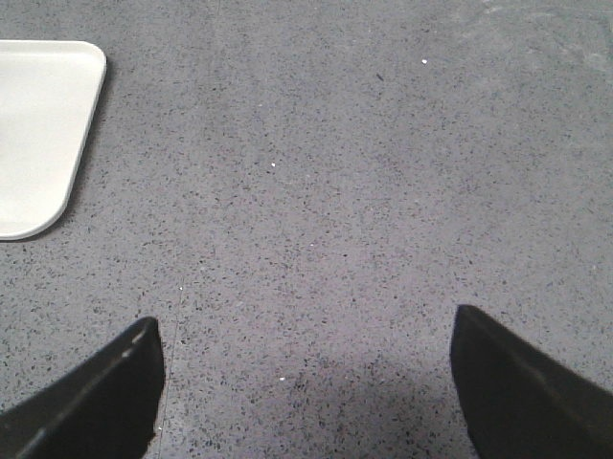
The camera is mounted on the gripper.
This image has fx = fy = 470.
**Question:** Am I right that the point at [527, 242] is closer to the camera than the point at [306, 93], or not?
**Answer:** yes

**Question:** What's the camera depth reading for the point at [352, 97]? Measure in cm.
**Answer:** approximately 45.5 cm

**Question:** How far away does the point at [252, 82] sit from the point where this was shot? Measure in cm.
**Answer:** approximately 46.1 cm

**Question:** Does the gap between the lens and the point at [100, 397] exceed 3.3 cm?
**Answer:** yes

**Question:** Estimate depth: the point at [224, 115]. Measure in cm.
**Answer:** approximately 43.6 cm

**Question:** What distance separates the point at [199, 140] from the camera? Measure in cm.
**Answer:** approximately 41.7 cm

